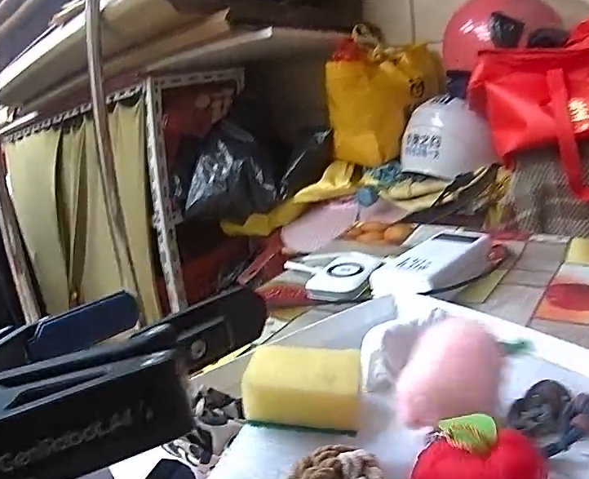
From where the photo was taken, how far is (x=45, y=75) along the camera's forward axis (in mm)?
1139

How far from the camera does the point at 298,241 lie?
1032 millimetres

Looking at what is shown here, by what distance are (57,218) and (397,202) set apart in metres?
1.08

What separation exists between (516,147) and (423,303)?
0.43m

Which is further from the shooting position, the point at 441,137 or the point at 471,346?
the point at 441,137

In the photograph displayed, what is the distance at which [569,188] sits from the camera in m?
0.68

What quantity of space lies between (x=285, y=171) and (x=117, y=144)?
42.5 centimetres

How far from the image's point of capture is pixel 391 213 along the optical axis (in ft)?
2.94

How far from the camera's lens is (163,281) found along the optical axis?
1.18m

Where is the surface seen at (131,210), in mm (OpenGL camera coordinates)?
(-386, 77, -1150)

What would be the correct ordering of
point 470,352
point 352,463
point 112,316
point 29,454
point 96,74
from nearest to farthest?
point 29,454, point 352,463, point 112,316, point 470,352, point 96,74

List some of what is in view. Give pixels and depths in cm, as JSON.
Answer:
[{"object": "pink pompom", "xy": [446, 363], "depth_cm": 28.5}, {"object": "dark scrunchie", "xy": [555, 410], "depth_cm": 24.2}, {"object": "yellow sponge", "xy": [299, 387], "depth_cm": 23.4}]

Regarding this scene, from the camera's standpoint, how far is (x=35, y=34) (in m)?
1.88

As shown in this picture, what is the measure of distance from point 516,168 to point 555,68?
173 mm

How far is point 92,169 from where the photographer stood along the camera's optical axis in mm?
1290

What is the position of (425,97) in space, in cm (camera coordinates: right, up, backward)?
(25.1, 29.2, -97.0)

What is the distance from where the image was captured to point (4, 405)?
9.8 centimetres

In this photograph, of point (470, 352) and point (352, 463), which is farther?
point (470, 352)
